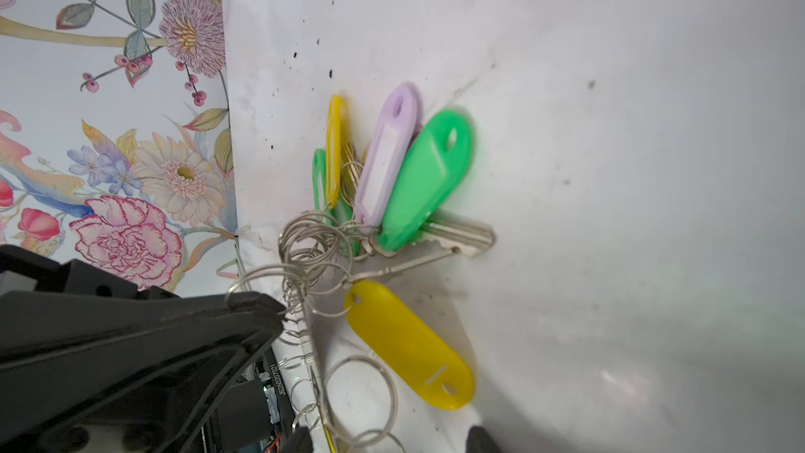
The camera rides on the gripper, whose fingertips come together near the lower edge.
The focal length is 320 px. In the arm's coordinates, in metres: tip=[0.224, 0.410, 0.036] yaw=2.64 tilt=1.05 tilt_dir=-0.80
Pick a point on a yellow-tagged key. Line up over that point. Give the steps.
Yellow-tagged key: at (408, 343)
Spot straight below the gripper: (446, 418)
Gap right in the image ≈ -0.005 m
Gap up in the image ≈ 0.026 m
Image right, in the arm's axes = (cos(yaw), sin(yaw)) = (cos(2.64), sin(2.64)) = (-0.877, 0.481)
Image up, in the arm's axes = (-sin(yaw), cos(yaw)) = (-0.481, -0.877)
Move = gap right × image right + gap up × image up = -0.005 × (-0.877, 0.481) + 0.026 × (-0.481, -0.877) = (-0.008, -0.025) m
New position = tip + move = (0.224, 0.410) + (-0.008, -0.025) = (0.216, 0.385) m
Distance to move = √((-0.008)² + (-0.025)²) = 0.026 m
Lined up before moving (within 0.02 m)? 0.026 ≥ 0.02, so no
